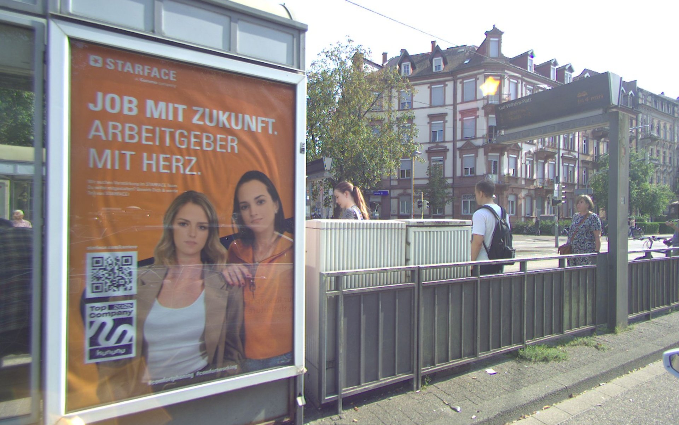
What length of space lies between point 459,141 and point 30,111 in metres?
36.7

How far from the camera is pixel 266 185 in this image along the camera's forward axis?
2.15m

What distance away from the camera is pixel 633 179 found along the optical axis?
1478 inches

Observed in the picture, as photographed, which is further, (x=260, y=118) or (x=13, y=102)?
(x=260, y=118)

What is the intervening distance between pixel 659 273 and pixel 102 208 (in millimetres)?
6894

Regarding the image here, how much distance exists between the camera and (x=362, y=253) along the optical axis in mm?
2657

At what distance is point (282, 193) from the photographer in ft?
7.21

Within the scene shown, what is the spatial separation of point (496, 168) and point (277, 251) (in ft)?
117

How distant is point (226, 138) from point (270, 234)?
60 cm

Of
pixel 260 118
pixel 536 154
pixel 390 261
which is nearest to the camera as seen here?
pixel 260 118

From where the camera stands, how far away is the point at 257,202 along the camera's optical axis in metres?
2.12

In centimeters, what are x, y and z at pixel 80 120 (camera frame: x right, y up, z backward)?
(-129, 44, -171)

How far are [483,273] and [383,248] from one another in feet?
5.18

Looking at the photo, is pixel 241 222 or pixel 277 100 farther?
pixel 277 100

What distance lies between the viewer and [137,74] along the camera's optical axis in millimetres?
1819

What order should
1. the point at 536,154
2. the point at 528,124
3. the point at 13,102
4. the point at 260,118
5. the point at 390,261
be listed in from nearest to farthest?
1. the point at 13,102
2. the point at 260,118
3. the point at 390,261
4. the point at 528,124
5. the point at 536,154

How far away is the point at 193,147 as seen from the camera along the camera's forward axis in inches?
76.5

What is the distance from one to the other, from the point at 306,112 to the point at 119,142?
40.5 inches

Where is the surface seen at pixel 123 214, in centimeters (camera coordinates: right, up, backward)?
(-112, 0, -177)

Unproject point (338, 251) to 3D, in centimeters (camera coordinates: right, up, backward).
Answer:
(-2, -26, -255)

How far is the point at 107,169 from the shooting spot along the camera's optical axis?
1.73 meters

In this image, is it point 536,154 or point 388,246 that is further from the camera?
point 536,154

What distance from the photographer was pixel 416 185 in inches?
1456
